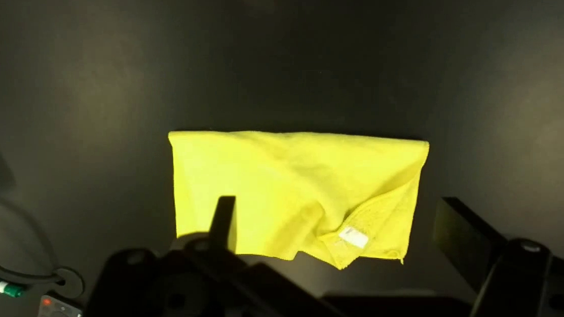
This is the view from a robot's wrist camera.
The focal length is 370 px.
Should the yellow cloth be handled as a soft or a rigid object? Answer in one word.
Soft
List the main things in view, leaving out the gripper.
Yellow cloth, dark surface, cable, partly visible remote-like object
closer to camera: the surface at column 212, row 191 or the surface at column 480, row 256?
The surface at column 480, row 256
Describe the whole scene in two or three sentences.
A yellow cloth with a small white tag lies on a dark surface, with one of its corners rumpled. Black gripper parts reach in from the bottom edge of the view. At the lower left there is a dark cable, something with a green and white end, and part of a grey object with a red button-like spot.
